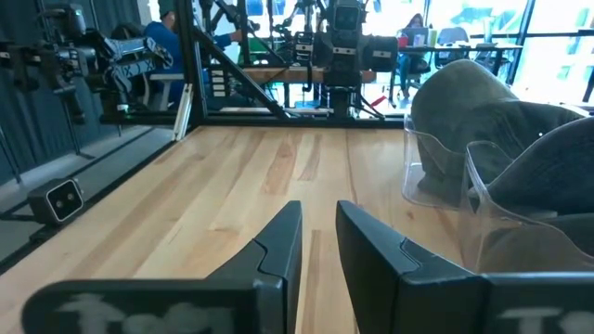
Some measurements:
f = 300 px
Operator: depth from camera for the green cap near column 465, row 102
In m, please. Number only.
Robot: 0.42
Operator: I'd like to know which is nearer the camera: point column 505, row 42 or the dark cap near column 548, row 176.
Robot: dark cap near column 548, row 176
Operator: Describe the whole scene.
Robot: A black two-fingered gripper is held over a light wooden table that is mostly clear. Dark caps sit in clear containers on the right side, and a small black device is off to the left. Behind the table there are robot arms, a black frame, people and large bright windows.
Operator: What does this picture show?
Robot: It shows a wooden tabletop seen past a black gripper, with caps in clear containers on the right and robotic equipment in the background.
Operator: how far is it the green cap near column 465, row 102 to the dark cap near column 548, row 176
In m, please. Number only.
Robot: 0.23
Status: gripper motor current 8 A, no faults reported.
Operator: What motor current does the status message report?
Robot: The status message reports a gripper motor current of 8 A.
